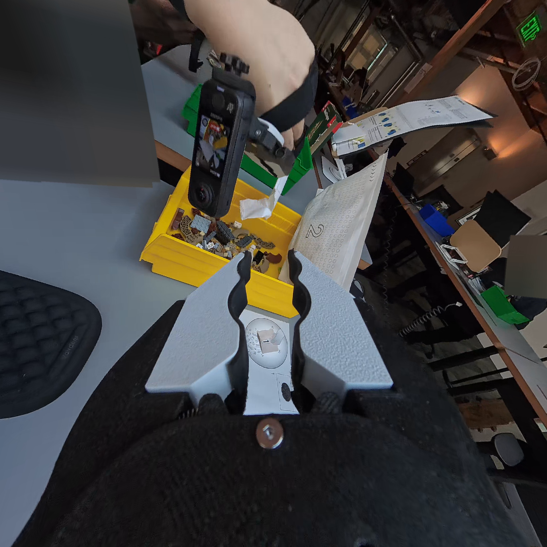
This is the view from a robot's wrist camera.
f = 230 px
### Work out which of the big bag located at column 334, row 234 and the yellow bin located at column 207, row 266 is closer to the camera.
The yellow bin.

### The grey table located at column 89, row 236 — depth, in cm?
32.6 centimeters.

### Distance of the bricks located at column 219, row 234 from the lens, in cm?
46.2 centimeters.

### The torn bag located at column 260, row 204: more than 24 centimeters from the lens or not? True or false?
True.

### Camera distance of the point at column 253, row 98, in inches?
7.7 inches.

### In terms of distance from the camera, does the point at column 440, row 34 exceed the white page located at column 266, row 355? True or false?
True.

